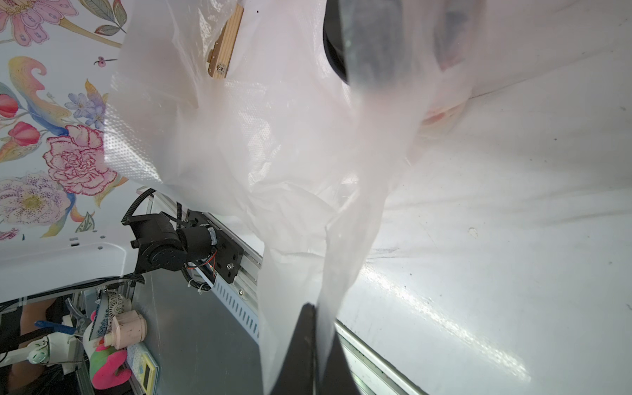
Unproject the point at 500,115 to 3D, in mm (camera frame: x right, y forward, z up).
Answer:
(186, 236, 77)

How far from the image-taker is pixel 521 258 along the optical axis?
0.230 metres

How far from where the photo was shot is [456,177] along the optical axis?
258mm

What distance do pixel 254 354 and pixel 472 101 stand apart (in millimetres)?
481

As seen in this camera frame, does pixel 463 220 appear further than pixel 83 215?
No

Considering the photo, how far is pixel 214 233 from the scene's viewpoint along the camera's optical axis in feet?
1.573

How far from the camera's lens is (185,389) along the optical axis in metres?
0.545

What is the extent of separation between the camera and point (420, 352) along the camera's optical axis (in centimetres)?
27.9

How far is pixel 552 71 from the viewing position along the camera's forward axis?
21.5cm

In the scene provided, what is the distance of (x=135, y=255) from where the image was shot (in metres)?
0.367

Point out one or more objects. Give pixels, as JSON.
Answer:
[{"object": "clear plastic bag", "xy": [275, 146]}]

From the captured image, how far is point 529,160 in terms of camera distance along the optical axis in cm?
22.5

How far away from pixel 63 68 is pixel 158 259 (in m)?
0.432

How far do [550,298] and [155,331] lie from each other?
0.789m

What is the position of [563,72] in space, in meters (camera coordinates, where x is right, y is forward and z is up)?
(0.224, 0.211, 0.106)

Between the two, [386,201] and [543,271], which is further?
[386,201]

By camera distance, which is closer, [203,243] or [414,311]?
[414,311]

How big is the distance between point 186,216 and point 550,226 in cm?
57.5
